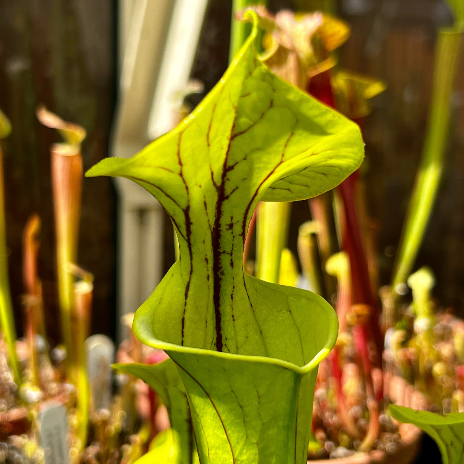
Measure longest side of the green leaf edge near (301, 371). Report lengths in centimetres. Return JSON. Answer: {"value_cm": 7.6}
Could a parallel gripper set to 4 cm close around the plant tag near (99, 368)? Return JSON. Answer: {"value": true}
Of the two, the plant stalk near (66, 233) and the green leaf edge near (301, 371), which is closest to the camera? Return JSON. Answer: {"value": "green leaf edge"}
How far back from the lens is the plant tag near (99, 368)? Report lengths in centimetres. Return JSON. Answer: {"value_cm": 45.9}
